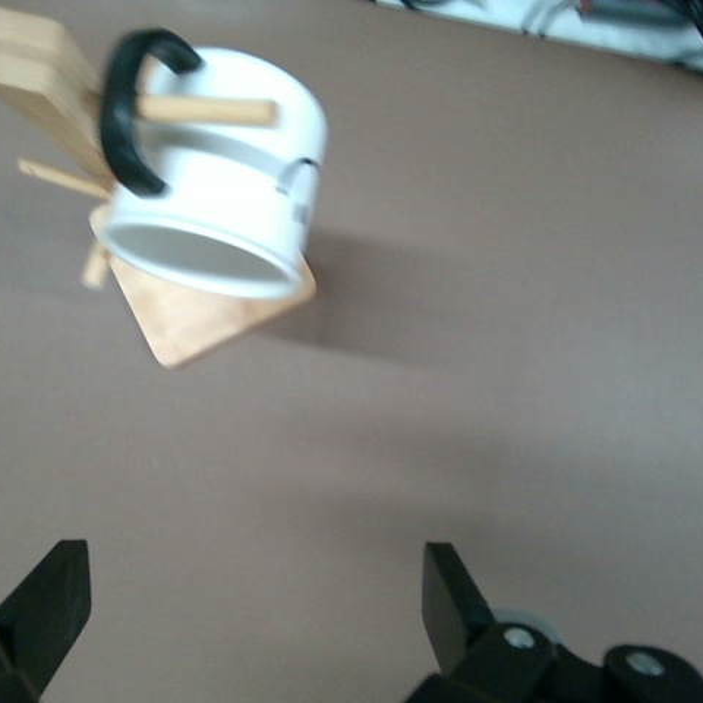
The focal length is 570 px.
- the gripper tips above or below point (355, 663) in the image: above
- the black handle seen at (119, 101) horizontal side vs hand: left
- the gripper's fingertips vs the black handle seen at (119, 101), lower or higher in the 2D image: lower
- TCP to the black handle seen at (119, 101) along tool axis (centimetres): 4.8
